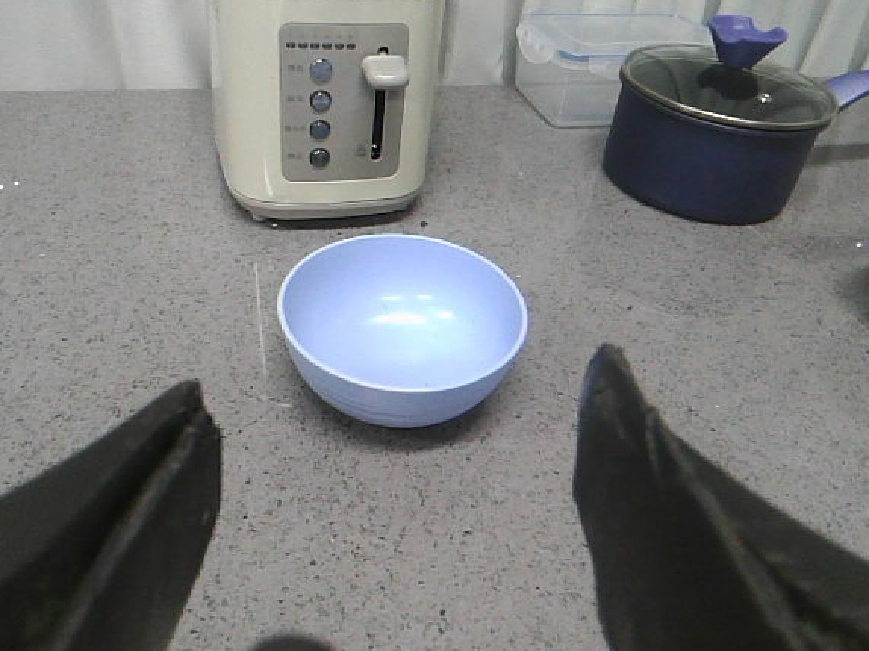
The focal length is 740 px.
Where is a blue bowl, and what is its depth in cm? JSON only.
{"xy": [403, 329], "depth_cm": 45.3}
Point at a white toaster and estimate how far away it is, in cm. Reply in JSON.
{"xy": [327, 80], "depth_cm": 47.7}
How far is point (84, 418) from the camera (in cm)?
38.9
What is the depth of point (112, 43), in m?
0.689
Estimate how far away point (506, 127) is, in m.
0.719
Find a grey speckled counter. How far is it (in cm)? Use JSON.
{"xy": [80, 247], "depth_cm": 50.7}
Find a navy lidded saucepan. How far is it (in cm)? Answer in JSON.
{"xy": [713, 133], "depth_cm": 55.2}
